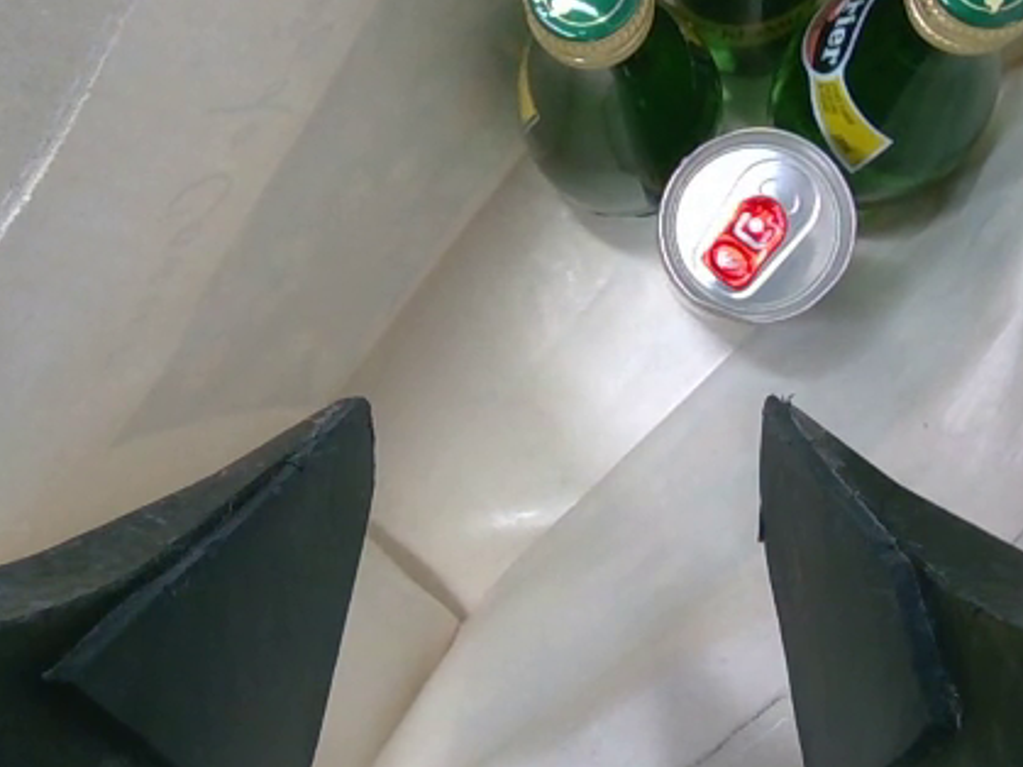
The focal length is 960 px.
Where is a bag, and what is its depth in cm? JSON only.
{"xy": [198, 189], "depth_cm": 21.8}
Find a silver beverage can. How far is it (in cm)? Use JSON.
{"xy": [758, 218], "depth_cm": 25.4}
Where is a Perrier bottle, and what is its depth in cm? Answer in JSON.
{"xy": [621, 96], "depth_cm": 25.0}
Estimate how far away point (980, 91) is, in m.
0.25
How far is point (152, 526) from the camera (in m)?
0.09
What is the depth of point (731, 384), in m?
0.35
